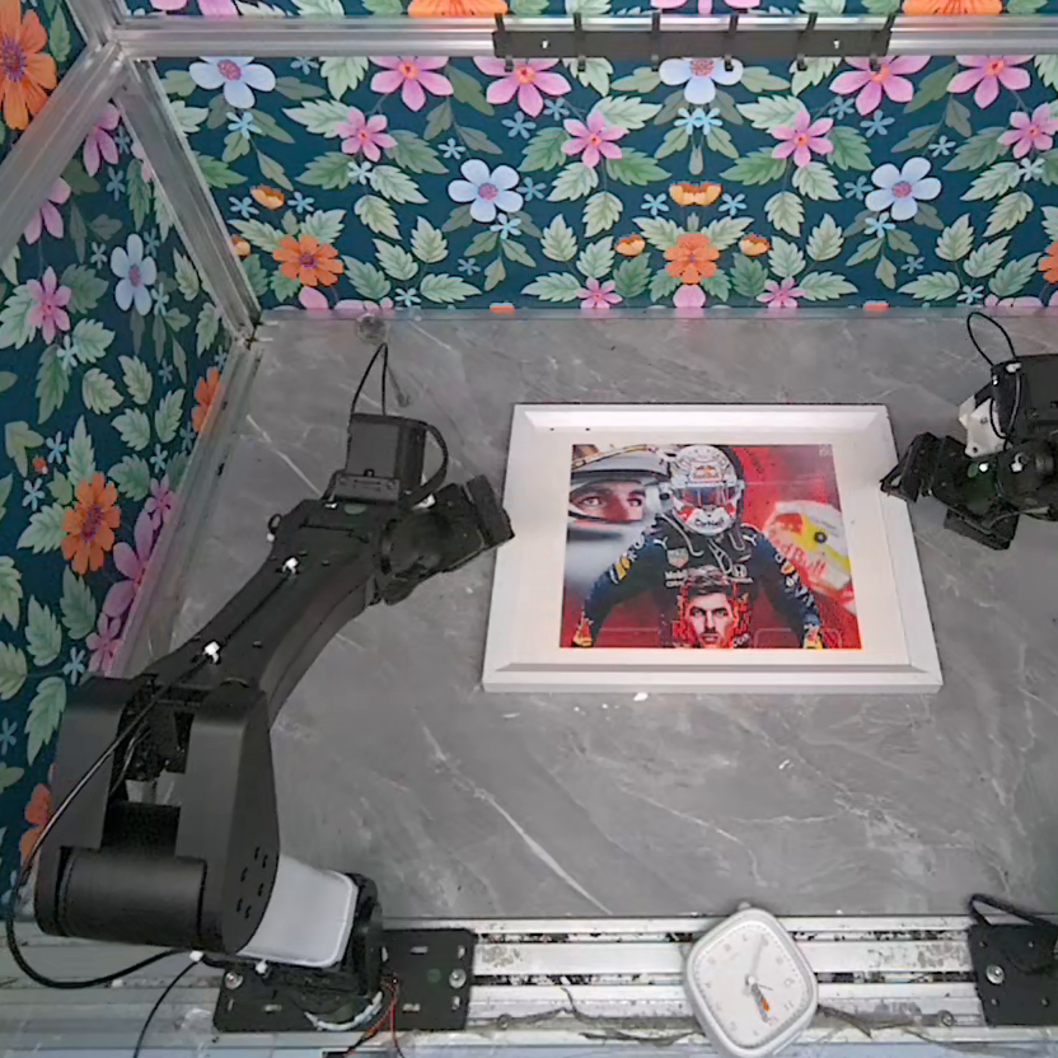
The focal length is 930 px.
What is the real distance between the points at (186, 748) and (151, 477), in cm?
71.7
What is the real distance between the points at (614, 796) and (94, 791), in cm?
50.1
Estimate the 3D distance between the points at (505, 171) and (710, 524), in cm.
47.5
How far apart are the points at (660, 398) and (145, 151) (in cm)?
64.4
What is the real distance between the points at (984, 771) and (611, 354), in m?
0.632
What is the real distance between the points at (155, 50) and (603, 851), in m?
0.890
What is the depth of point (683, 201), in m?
1.129
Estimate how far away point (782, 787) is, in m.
0.852
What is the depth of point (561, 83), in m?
1.004
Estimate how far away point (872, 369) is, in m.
1.171
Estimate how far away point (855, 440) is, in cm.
107.1
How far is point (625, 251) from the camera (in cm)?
118.1
